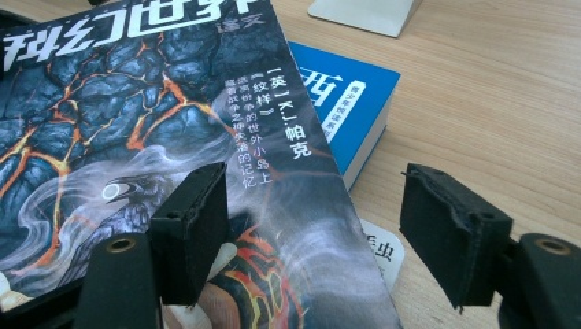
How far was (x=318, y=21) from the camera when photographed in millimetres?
254

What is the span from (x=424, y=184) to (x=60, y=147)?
14.8cm

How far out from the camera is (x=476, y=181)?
6.35 inches

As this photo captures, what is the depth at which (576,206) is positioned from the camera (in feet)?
0.488

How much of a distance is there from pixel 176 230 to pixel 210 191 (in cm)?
1.6

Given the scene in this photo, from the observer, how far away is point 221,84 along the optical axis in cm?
14.4

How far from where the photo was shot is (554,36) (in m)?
0.216

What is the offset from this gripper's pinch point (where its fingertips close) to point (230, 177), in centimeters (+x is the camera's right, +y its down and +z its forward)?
(-3.1, -0.1, 0.2)

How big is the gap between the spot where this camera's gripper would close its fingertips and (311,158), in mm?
9

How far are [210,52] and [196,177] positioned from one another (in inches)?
4.00

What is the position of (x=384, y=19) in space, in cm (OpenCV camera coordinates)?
(7.7, -11.8, 24.3)

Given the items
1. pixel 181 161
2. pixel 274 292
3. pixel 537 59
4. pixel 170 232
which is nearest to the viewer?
pixel 170 232

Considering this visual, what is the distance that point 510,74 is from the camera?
0.200 m

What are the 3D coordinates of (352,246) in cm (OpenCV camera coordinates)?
(2.0, 2.6, 9.5)

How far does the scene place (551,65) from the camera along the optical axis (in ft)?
0.659

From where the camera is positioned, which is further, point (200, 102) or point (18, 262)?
point (200, 102)

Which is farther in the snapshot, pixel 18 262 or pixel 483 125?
pixel 483 125

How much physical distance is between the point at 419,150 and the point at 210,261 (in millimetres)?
144

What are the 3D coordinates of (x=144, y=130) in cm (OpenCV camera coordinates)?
(-6.4, -1.5, 13.1)

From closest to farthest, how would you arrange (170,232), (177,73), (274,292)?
(170,232) → (274,292) → (177,73)

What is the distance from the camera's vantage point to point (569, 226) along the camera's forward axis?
0.144 metres

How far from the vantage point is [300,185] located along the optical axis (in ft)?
0.358

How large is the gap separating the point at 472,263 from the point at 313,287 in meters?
0.044

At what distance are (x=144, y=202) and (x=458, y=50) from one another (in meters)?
0.230

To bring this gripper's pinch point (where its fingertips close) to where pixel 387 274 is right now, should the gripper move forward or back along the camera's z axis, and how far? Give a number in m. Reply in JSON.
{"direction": "forward", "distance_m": 0.018}

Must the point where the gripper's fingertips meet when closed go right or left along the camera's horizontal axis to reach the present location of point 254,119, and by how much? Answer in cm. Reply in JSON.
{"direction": "left", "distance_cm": 2.4}
